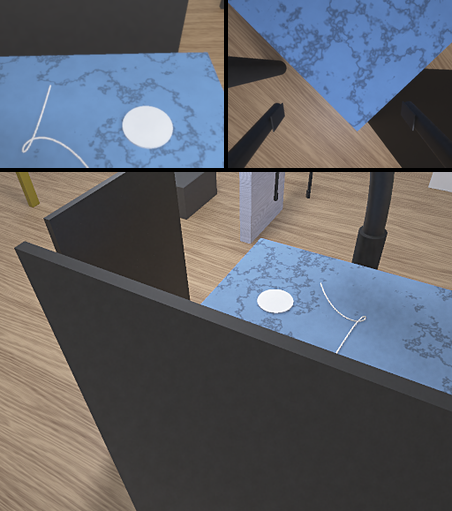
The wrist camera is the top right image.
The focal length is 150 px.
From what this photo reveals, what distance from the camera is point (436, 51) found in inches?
12.18

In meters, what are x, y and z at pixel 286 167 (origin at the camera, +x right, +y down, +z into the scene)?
(-0.357, 0.560, 1.030)

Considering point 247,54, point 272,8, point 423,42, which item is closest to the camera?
point 272,8

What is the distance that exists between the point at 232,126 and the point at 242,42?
52.3cm

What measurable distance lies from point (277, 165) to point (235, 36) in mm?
854

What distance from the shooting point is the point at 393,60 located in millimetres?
302

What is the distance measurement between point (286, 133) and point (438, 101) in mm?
888

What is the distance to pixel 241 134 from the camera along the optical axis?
0.971m

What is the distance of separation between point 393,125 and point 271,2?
758 mm

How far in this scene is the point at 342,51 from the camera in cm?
29.0

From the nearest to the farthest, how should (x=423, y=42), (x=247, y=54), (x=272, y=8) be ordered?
1. (x=272, y=8)
2. (x=423, y=42)
3. (x=247, y=54)

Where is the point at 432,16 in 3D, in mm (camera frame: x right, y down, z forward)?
(180, -132, 299)

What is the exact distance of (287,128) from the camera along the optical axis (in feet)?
3.272

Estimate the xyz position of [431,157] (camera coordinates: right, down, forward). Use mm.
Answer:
(312, 251, 521)

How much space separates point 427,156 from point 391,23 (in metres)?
0.488

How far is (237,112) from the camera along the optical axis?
95.2 centimetres

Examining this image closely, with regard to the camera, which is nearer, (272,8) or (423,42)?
(272,8)

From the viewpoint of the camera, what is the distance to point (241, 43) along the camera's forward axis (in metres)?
0.904

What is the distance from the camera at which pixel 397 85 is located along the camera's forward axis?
1.016ft

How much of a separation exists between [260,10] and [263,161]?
3.421ft

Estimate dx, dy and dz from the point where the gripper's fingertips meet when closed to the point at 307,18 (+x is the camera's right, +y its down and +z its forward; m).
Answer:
(-0.061, -0.138, 0.153)

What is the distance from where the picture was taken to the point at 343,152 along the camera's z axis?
1058mm

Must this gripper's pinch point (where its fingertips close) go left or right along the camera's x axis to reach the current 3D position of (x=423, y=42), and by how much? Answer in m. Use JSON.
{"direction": "right", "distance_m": 0.163}

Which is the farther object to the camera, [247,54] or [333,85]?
[247,54]

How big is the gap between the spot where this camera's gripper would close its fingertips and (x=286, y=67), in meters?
0.897
